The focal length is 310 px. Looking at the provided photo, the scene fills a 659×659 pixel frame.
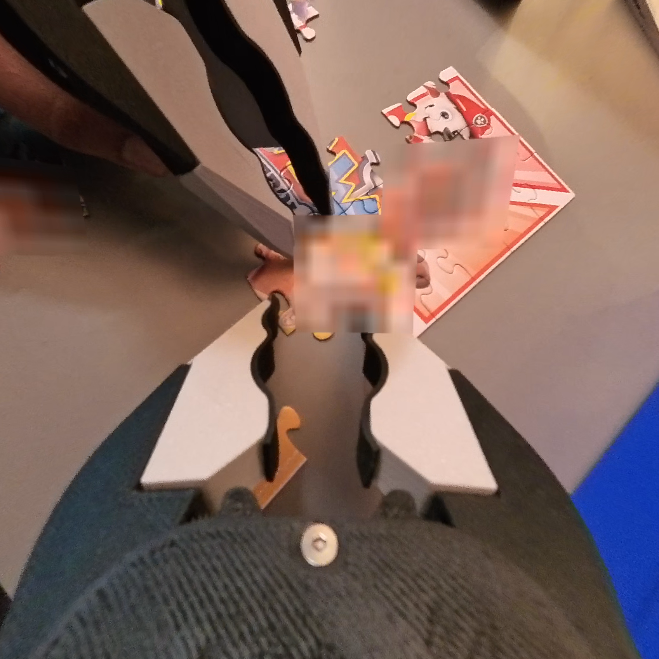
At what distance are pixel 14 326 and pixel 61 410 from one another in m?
0.043

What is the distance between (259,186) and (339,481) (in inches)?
5.11

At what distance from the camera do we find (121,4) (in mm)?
80

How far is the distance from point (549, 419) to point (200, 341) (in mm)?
182

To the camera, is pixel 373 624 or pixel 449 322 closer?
pixel 373 624

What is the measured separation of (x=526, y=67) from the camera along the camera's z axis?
8.77 inches

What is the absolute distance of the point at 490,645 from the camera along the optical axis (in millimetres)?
41

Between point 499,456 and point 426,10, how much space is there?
0.292 meters

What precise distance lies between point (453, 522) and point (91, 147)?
15.7 cm

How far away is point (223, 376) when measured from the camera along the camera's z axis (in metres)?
0.087

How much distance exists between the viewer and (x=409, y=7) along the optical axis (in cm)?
21.7

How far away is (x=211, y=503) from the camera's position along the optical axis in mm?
64

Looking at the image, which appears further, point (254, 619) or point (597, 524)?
point (597, 524)

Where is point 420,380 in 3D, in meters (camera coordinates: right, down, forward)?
(0.025, 0.015, 0.088)

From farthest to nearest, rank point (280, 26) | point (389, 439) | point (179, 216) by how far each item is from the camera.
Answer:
point (179, 216), point (280, 26), point (389, 439)

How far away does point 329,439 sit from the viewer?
14.6cm

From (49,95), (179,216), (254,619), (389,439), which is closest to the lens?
(254,619)

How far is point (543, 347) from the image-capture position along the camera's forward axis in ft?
0.577

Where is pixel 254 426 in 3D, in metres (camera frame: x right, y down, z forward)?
(-0.018, 0.023, 0.074)

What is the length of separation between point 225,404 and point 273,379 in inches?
2.73

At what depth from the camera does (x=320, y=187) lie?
0.494 feet

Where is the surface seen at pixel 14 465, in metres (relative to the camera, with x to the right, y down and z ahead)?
(-0.127, 0.055, 0.123)

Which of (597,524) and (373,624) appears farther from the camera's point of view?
(597,524)
